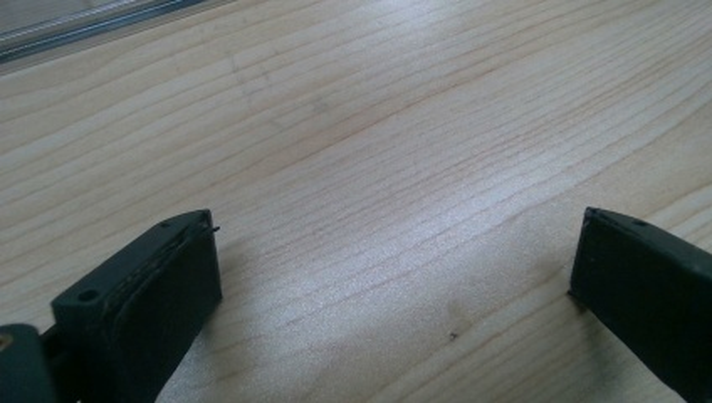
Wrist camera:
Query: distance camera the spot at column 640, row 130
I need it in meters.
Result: 0.117m
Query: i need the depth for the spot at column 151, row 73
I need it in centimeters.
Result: 13.1cm
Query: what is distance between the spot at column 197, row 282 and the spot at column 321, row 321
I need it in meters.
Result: 0.033m
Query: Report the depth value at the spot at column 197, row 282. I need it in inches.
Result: 3.0in
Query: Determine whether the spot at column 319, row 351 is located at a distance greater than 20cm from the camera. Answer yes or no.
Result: no
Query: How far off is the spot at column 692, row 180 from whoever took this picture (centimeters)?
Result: 10.9cm
